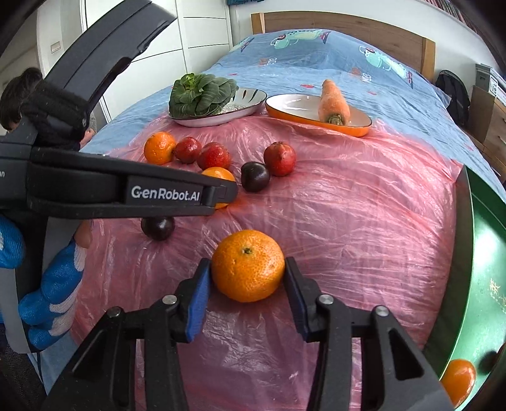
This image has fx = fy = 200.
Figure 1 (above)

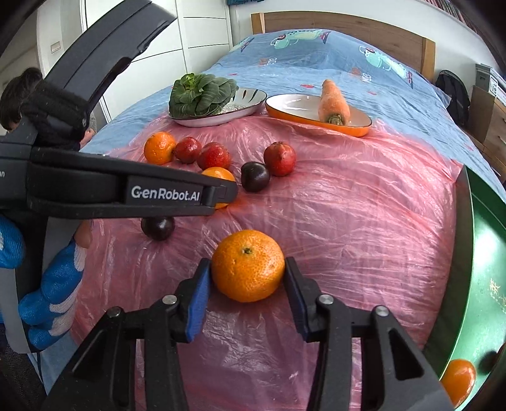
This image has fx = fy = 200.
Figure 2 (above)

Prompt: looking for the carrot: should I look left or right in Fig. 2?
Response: Right.

